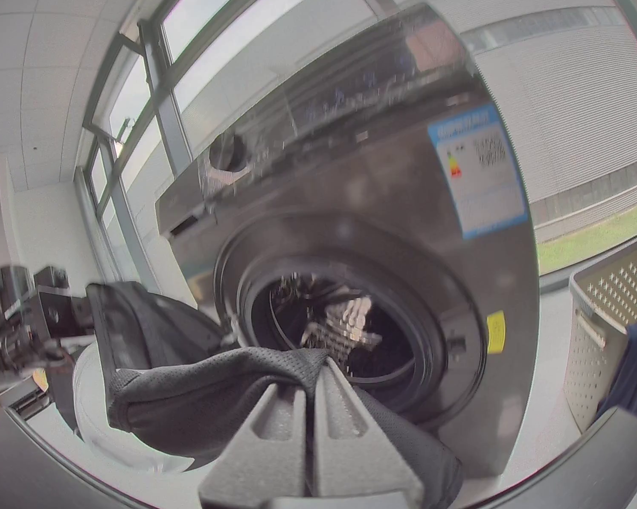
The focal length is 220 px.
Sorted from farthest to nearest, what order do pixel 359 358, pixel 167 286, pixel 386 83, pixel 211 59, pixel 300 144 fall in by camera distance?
pixel 167 286, pixel 211 59, pixel 359 358, pixel 300 144, pixel 386 83

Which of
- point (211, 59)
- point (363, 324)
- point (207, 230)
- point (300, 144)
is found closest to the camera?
point (300, 144)

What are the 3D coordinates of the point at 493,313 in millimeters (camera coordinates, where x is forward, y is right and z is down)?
(200, 186, 66)

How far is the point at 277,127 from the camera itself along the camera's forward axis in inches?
8.78

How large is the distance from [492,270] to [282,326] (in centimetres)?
41.5

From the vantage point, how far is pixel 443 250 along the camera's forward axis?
204 millimetres

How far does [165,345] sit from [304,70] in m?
0.47

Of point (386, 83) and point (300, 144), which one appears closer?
point (386, 83)

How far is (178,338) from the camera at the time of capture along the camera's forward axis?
352 mm

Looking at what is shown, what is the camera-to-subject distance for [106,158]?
6.318 ft

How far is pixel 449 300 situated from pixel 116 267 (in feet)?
13.51

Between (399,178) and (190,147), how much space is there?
1.65 m

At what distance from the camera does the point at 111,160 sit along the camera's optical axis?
1941 mm

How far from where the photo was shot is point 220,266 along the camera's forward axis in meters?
0.37

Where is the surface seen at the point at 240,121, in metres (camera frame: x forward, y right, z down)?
(0.247, -0.101, -0.173)

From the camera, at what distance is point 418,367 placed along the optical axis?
10.59 inches

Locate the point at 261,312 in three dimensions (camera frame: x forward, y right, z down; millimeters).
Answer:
(417, -109, 113)

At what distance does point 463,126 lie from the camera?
0.509ft

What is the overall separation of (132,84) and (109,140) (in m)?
0.93

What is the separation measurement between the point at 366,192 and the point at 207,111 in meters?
1.53

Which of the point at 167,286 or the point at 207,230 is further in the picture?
the point at 167,286

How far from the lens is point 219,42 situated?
0.96 metres

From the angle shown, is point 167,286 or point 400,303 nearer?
point 400,303
